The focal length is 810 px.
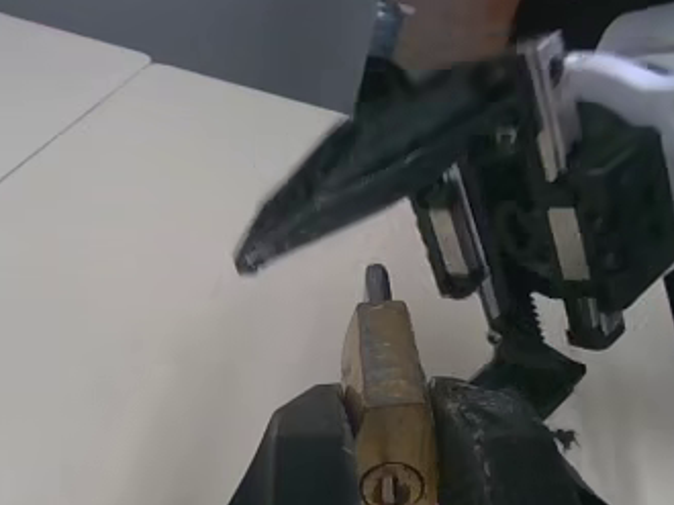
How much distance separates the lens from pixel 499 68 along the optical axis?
0.598ft

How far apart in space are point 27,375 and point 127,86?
1.100 ft

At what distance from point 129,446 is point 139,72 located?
413mm

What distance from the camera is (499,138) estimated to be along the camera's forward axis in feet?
0.619

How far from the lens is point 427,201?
0.199 meters

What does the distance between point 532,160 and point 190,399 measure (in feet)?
0.629

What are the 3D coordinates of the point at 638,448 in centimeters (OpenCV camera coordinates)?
(13.7, 8.9, 36.0)

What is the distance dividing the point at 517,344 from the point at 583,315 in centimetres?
2.0

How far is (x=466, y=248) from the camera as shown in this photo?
0.200 metres

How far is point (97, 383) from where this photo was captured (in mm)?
320

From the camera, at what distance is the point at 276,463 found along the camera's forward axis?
7.6 cm

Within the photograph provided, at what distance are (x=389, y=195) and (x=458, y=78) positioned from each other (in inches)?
1.55

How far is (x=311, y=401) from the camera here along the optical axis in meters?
0.093

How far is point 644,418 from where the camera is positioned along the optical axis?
0.381m

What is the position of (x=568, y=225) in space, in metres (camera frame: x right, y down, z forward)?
(0.051, -0.006, 0.180)

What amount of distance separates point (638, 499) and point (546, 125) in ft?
0.710

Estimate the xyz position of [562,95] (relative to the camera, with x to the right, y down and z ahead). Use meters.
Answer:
(0.050, -0.034, 0.183)

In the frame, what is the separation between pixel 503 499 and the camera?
0.070m
